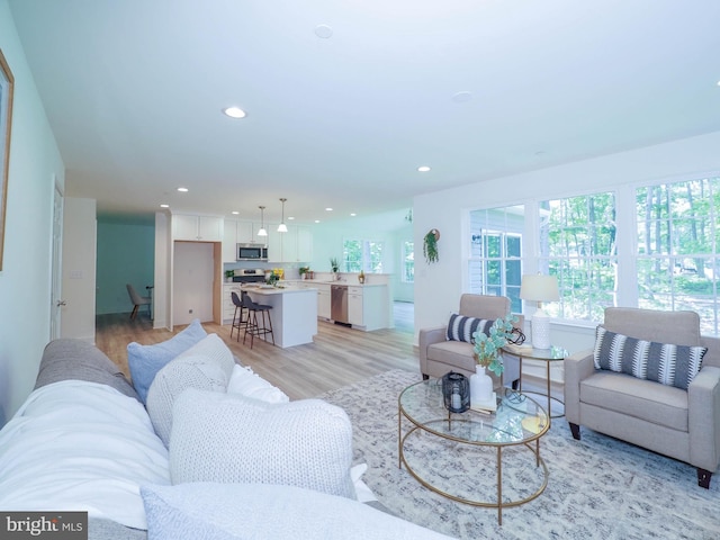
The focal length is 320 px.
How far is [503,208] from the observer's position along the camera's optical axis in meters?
4.34

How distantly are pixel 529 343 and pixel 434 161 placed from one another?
7.58 feet

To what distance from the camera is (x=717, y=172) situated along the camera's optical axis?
2.83m

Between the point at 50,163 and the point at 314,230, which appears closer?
the point at 50,163

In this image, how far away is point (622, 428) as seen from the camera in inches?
88.7

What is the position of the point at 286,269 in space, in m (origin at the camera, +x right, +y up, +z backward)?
(-1.99, 0.02, -8.73)

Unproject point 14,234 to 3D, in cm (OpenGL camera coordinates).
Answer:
(-181, 19, -169)

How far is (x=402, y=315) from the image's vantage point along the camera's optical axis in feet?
28.1

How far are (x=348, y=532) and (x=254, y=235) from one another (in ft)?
25.6

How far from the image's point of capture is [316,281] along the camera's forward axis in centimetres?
809

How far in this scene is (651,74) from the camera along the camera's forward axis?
1942mm

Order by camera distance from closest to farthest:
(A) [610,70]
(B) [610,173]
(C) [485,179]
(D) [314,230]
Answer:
(A) [610,70], (B) [610,173], (C) [485,179], (D) [314,230]

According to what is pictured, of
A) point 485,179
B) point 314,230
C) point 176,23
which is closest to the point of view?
point 176,23

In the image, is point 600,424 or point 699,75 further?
point 600,424

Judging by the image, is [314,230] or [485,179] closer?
[485,179]

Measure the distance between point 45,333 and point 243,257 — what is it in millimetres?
4735

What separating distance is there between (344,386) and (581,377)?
7.26ft

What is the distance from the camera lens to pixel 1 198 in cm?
138

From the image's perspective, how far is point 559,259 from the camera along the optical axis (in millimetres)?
3834

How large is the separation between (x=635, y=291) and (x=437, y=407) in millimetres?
2604

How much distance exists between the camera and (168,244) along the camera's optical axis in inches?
265

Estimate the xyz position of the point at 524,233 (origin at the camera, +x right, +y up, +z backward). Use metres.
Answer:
(2.08, 0.46, -4.09)

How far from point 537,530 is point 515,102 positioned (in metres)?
2.59
